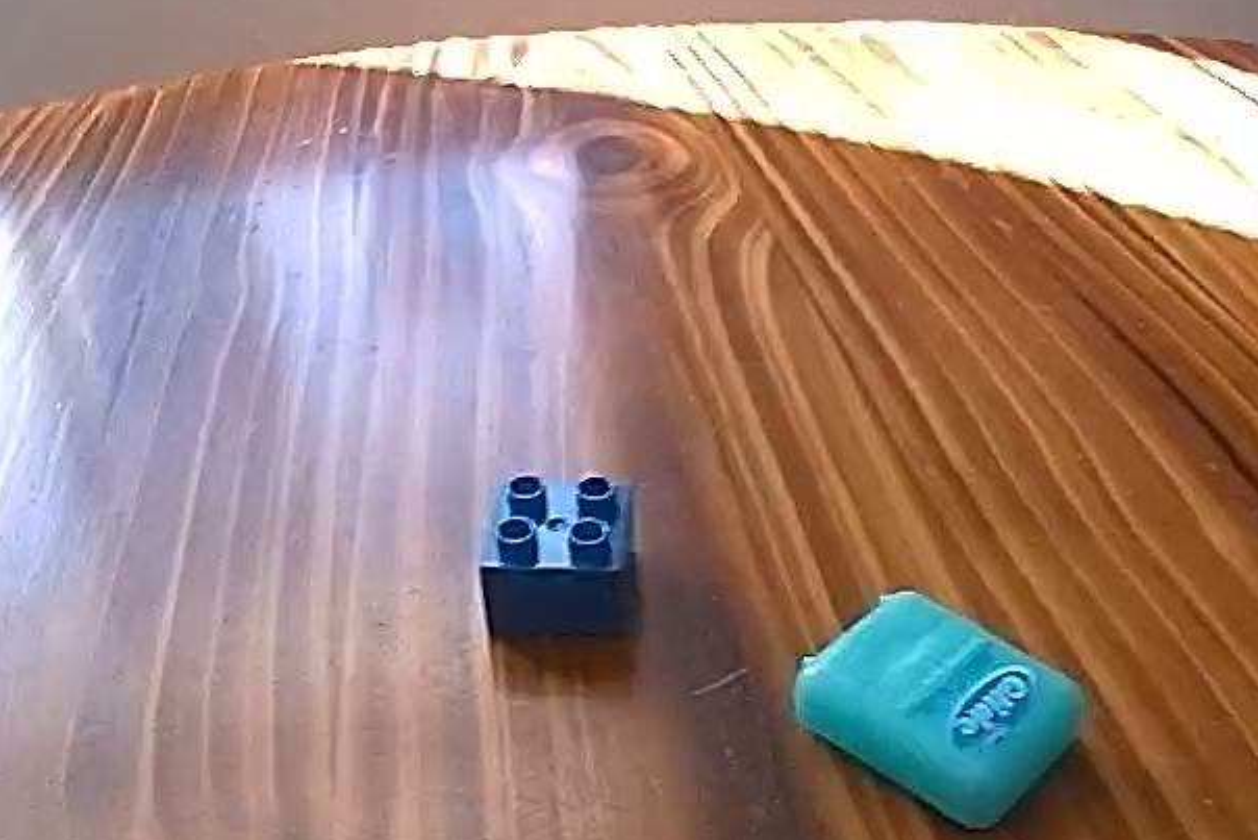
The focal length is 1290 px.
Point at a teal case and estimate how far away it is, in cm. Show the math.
Location: (940, 705)
Opposite edges: (826, 643), (1052, 772)
Span in pixels = √((1052 - 826)² + (772 - 643)²) = 260 px
True span ≈ 5.2 cm
Depth = focal length · true span / span in pixels = 1290 · 5.2 / 260 = 25.8 cm
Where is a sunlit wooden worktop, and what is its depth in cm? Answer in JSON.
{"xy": [40, 682], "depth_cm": 25.8}
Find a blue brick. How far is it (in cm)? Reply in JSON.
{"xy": [559, 561], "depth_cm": 27.0}
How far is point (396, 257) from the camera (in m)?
0.417
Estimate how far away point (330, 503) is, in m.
0.311
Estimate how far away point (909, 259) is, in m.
0.432
